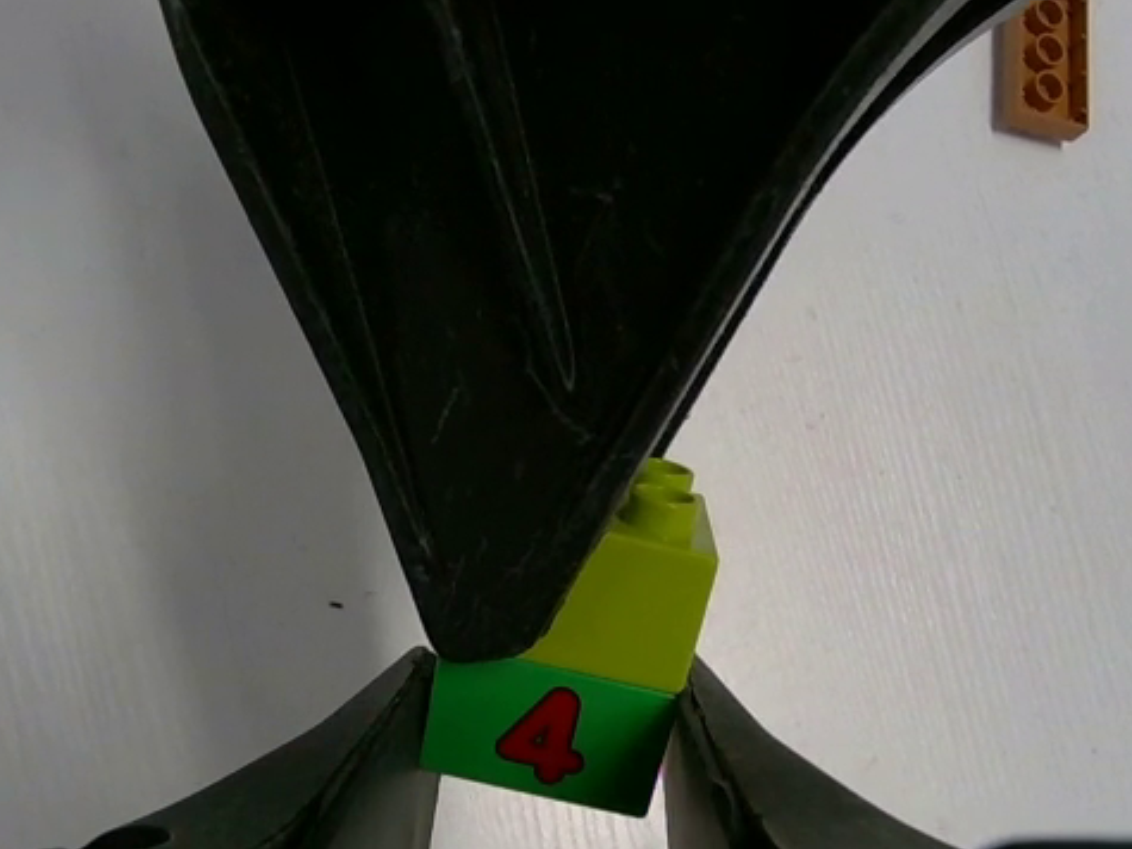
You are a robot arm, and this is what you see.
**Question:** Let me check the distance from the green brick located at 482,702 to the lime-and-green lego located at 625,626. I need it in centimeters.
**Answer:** 2.1 cm

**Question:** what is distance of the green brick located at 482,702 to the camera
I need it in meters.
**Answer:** 0.121 m

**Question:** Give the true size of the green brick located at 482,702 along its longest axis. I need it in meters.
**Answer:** 0.031 m

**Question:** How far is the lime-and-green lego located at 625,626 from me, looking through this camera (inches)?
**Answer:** 4.6 in

